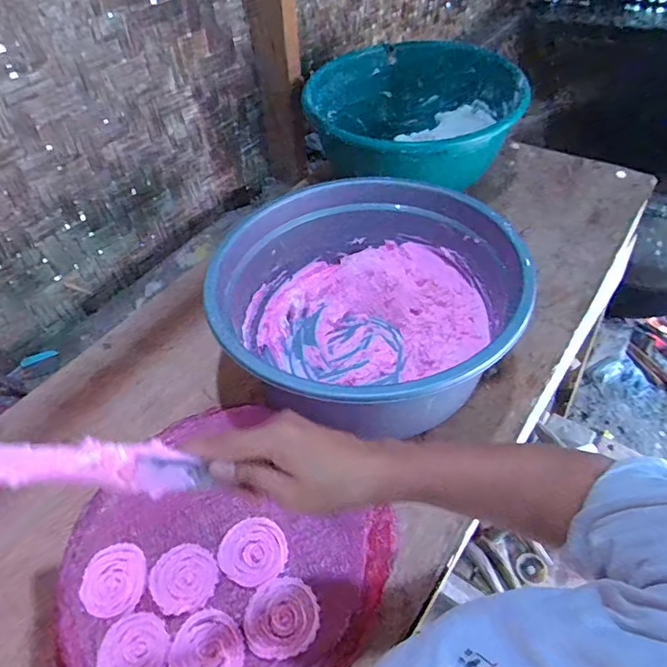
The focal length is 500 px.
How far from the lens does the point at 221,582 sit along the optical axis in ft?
1.820

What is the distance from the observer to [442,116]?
107.4 centimetres

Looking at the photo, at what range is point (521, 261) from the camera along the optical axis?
0.646 meters

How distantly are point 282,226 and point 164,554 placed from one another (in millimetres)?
496

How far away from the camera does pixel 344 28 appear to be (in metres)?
1.239

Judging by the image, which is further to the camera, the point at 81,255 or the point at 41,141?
the point at 81,255

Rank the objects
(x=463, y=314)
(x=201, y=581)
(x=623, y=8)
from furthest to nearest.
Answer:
(x=623, y=8)
(x=463, y=314)
(x=201, y=581)

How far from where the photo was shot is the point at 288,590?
0.545 meters

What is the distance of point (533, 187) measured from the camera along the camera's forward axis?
0.981 m

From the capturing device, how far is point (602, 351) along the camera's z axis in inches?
67.27

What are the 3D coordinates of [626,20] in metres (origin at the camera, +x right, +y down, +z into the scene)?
(1.000, -1.070, 1.703)

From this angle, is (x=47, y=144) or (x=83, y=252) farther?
(x=83, y=252)

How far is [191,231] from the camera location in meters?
1.140

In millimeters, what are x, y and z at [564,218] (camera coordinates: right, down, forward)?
(437, -218, 943)

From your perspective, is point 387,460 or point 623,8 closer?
point 387,460

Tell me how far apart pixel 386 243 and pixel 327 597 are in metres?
0.540

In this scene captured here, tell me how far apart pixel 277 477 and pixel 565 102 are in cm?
218.3

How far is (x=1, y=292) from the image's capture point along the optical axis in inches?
33.75

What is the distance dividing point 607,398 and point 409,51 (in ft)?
4.326

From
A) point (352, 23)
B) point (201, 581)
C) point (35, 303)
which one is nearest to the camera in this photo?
point (201, 581)

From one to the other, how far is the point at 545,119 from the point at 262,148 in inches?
60.23

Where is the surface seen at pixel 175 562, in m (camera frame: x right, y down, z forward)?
(-0.182, 0.264, 0.574)

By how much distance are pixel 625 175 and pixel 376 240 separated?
0.537 m
